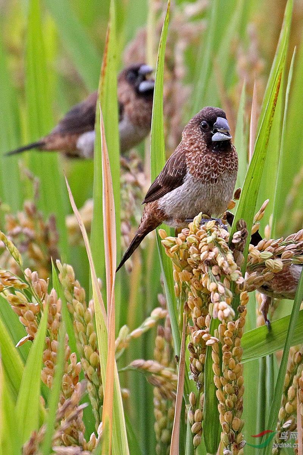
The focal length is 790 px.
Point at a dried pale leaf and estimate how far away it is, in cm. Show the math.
Pixel: (89, 252)
Edge pixels: (64, 174), (106, 326)
Span in pixels = √((106 − 64)² + (326 − 174)²) = 158 px
Actual span ≈ 9.1 cm
Distance from the camera = focal length × actual span ÷ span in pixels = 790 × 9.1 ÷ 158 = 45.5 cm
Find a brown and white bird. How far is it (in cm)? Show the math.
Pixel: (191, 176)
Edge pixels: (118, 269), (227, 122)
Span in pixels = √((227 − 118)² + (269 − 122)²) = 183 px
Actual span ≈ 11.2 cm
Distance from the camera = focal length × actual span ÷ span in pixels = 790 × 11.2 ÷ 183 = 48.3 cm
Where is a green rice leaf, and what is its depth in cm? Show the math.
Pixel: (282, 152)
Edge pixels: (274, 234), (294, 50)
Span in pixels = √((294 − 274)² + (234 − 50)²) = 185 px
Actual span ≈ 12.0 cm
Distance from the camera = focal length × actual span ÷ span in pixels = 790 × 12.0 ÷ 185 = 51.2 cm
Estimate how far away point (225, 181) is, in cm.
47.5
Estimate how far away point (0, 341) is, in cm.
45.4
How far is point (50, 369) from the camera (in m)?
0.449
